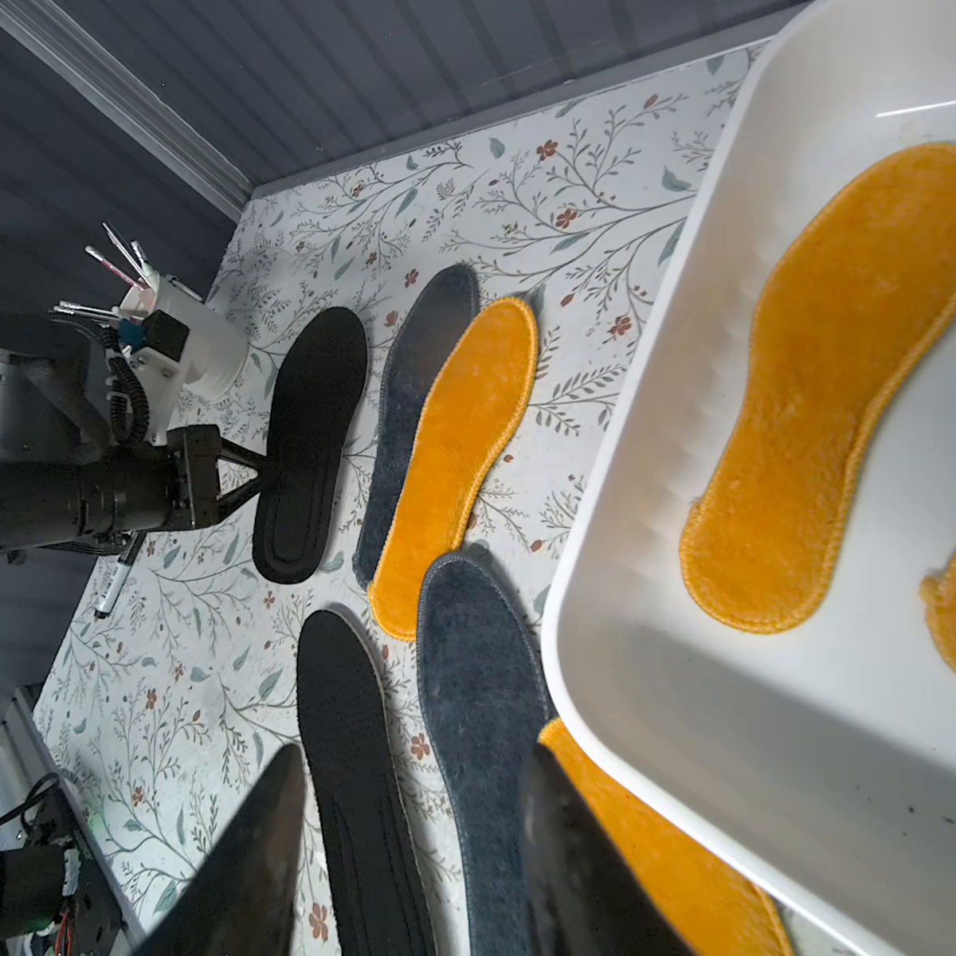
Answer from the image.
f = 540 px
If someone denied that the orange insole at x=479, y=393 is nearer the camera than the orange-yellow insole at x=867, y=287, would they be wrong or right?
Right
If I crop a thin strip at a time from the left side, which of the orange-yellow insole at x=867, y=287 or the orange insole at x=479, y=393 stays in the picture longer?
The orange-yellow insole
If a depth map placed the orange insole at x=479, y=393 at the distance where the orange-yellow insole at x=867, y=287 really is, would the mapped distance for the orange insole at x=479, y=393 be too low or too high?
Too low
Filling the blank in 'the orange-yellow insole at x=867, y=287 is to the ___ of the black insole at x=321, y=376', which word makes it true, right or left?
Right
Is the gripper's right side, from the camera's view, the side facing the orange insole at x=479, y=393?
Yes
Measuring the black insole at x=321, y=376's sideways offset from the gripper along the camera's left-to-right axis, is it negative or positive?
Negative
